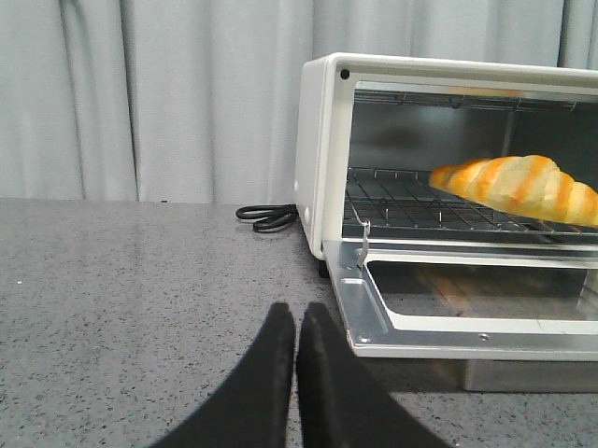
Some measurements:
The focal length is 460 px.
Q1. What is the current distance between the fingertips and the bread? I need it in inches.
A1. 13.8 inches away.

